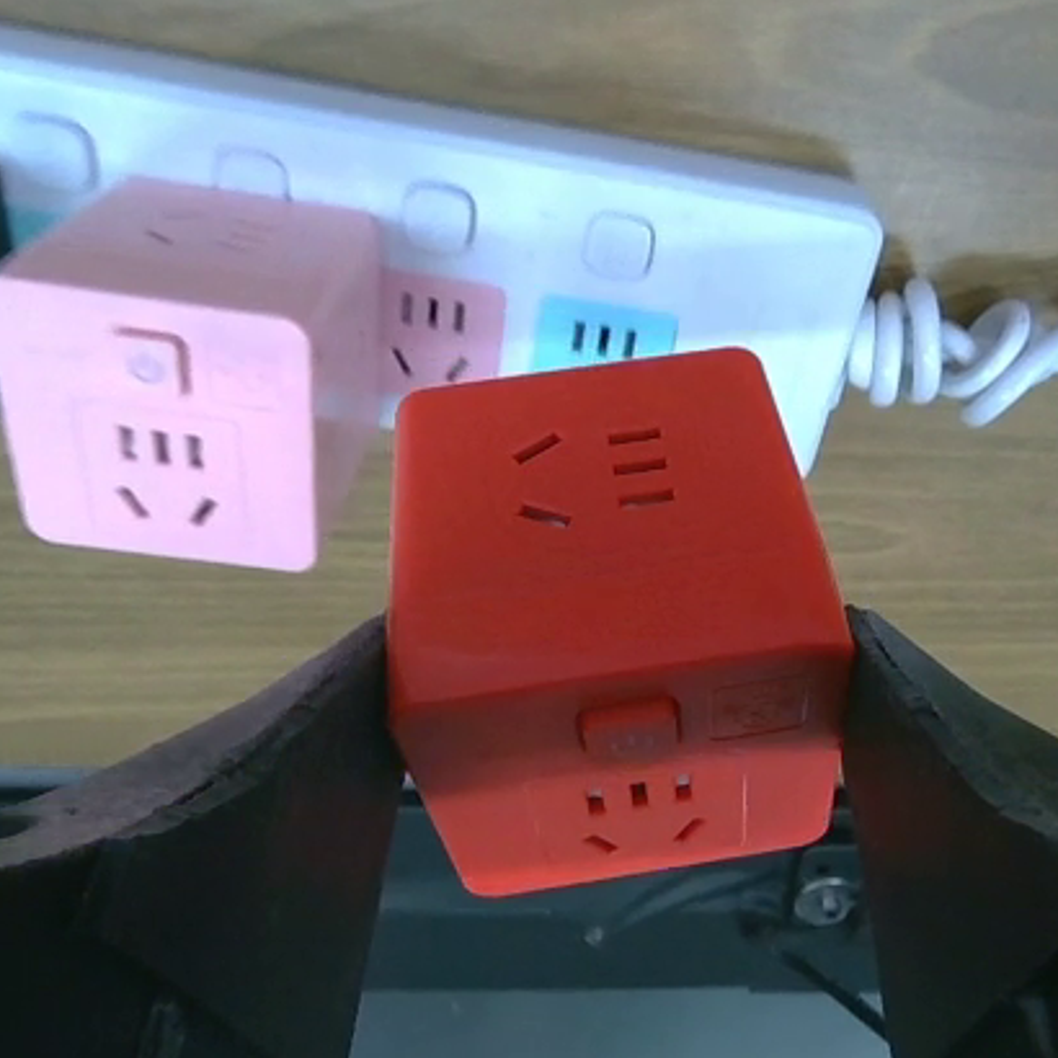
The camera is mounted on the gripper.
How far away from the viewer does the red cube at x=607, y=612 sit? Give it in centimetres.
12.9
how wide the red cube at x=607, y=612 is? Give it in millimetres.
57
